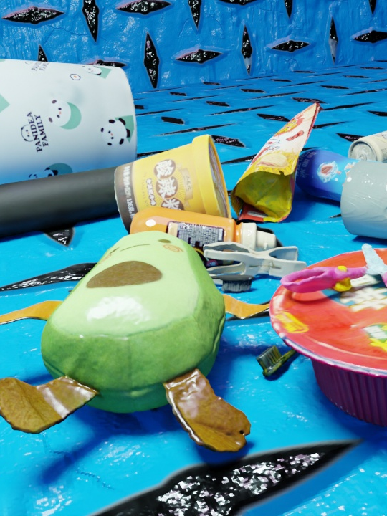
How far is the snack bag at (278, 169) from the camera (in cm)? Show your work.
Edges: (312, 103), (278, 222)
Physical span ≈ 16.3 cm
Span in pixels = √((312 − 278)² + (222 − 103)²) = 124 px
Focal length ≈ 660 px
Distance from the camera = focal length × physical span ÷ span in pixels = 660 × 16.3 ÷ 124 = 86.8 cm
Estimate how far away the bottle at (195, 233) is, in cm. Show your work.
Edges: (131, 222), (279, 245)
Physical span ≈ 15.5 cm
Span in pixels = √((279 − 131)² + (245 − 222)²) = 150 px
Distance from the camera = focal length × physical span ÷ span in pixels = 660 × 15.5 ÷ 150 = 68.2 cm
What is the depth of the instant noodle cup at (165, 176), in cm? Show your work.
Edges: (115, 195), (223, 176)
Physical span ≈ 12.9 cm
Span in pixels = √((223 − 115)² + (195 − 176)²) = 110 px
Distance from the camera = focal length × physical span ÷ span in pixels = 660 × 12.9 ÷ 110 = 77.4 cm
